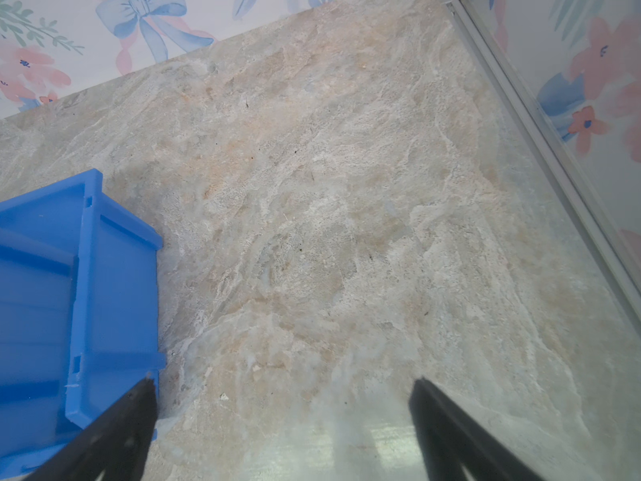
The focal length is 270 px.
the spot at pixel (600, 145)/the spot at pixel (345, 430) farther from lens: The spot at pixel (600, 145).
camera depth of the spot at pixel (349, 49): 414 mm.
the spot at pixel (275, 168) depth: 354 mm.
